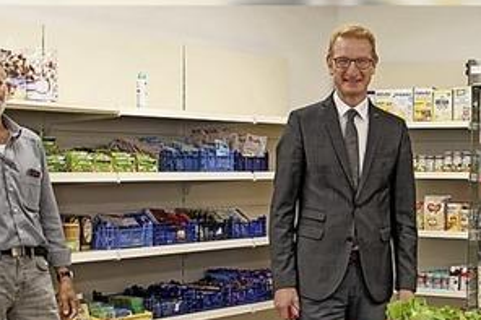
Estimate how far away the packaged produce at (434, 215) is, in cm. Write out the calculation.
Edges: (434, 195), (434, 230)
True size: about 24.6 cm
Apparent size = 230 - 195 = 35 px
Focal length: about 1080 px
Depth = focal length * true size / apparent size = 1080 * 24.6 / 35 = 759.1 cm
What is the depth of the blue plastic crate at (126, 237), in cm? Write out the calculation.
Edges: (92, 236), (153, 235)
True size: about 32.7 cm
Apparent size = sqrt((153 - 92)^2 + (236 - 235)^2) = 61 px
Depth = focal length * true size / apparent size = 1080 * 32.7 / 61 = 579.0 cm
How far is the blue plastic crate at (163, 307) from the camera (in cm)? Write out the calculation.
Edges: (145, 306), (186, 306)
True size: about 23.3 cm
Apparent size = 186 - 145 = 41 px
Depth = focal length * true size / apparent size = 1080 * 23.3 / 41 = 613.8 cm
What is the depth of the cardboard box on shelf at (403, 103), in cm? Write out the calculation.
Edges: (406, 88), (406, 121)
True size: about 23.1 cm
Apparent size = 121 - 88 = 33 px
Depth = focal length * true size / apparent size = 1080 * 23.1 / 33 = 756.0 cm
